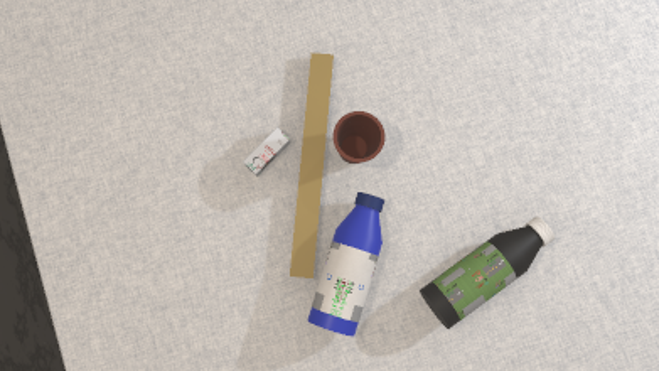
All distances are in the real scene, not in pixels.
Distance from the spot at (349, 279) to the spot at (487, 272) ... 0.140 m
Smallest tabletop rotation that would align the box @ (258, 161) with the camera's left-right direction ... 46°
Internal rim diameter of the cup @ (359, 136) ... 0.044 m
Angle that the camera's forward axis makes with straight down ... 6°
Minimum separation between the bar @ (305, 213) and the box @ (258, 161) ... 0.013 m
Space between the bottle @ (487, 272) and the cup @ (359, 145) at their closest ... 0.141 m
